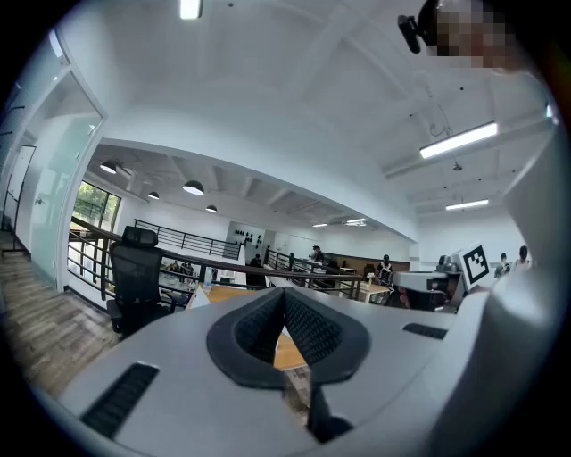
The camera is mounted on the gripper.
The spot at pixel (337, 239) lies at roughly 7.35 m from the camera.
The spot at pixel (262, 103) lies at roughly 1.70 m from the camera.
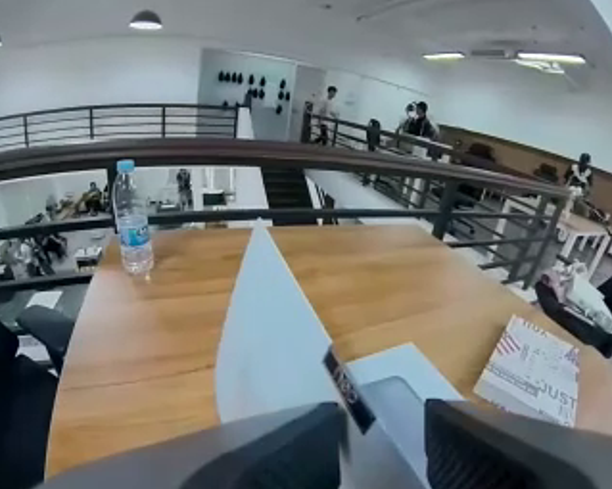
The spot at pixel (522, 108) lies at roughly 4.67 m from the camera.
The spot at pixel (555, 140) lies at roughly 4.16 m from the camera.
